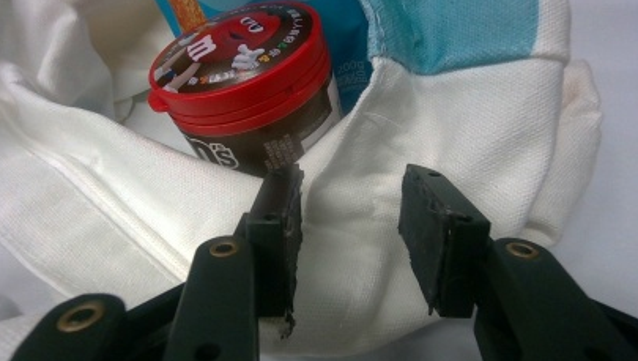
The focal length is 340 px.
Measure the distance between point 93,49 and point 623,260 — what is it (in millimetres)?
291

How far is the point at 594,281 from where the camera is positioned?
116 millimetres

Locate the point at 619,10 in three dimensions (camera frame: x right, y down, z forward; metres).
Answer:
(0.181, -0.103, 0.206)

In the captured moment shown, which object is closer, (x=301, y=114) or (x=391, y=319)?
(x=391, y=319)

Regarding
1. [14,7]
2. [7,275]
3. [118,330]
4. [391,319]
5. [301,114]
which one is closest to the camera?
[118,330]

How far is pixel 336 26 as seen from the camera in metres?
0.147

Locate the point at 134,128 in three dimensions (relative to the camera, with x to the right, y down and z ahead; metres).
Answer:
(-0.130, -0.037, 0.240)

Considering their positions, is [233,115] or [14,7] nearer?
[233,115]

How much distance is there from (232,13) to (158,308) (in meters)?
0.113

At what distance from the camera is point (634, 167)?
0.139 metres

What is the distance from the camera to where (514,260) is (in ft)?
0.217

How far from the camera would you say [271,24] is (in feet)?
0.388

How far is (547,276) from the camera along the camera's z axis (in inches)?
2.44

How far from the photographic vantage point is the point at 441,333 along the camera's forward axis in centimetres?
9.9

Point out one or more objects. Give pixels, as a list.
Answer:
- white tote bag (426, 109)

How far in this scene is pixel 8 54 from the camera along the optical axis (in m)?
0.192

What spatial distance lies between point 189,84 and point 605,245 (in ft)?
0.505

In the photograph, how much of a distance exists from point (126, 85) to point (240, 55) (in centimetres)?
18.2
